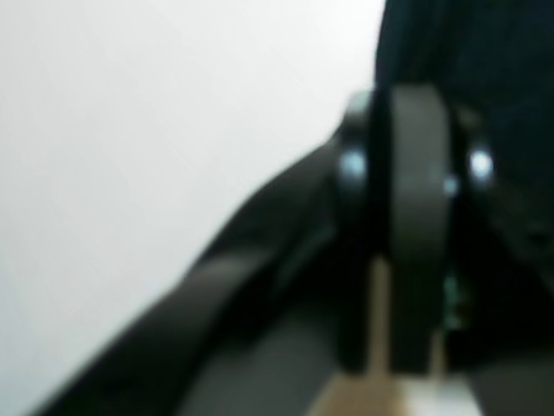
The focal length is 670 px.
**Checking: how far is the spot at pixel x=236, y=35 from my camera right now?
1. 96 millimeters 2. 171 millimeters**
2. 171 millimeters

**Say the depth of the spot at pixel x=66, y=300.
1. 89 millimeters 2. 170 millimeters**
2. 170 millimeters

**How far from the spot at pixel x=17, y=187 is the spot at pixel x=14, y=331?
1. 62 millimeters 2. 34 millimeters**
2. 34 millimeters

